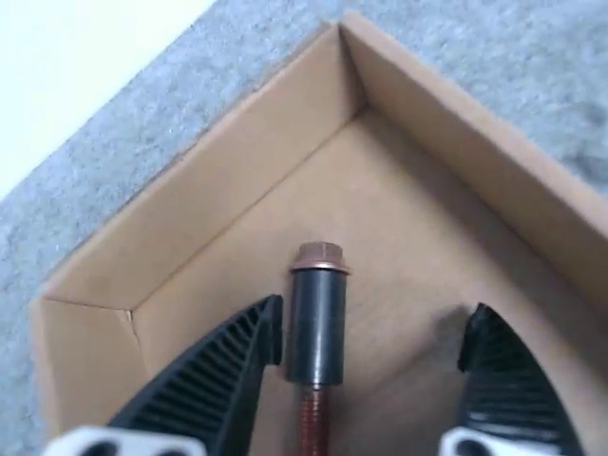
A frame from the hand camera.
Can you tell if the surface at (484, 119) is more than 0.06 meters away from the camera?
yes
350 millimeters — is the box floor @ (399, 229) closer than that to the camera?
yes
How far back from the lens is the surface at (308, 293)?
14 centimeters, roughly.
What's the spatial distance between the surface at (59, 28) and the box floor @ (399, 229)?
roughly 21 centimeters
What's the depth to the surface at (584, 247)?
It's 10 centimeters away.
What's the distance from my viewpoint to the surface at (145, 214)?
16 centimeters or so.
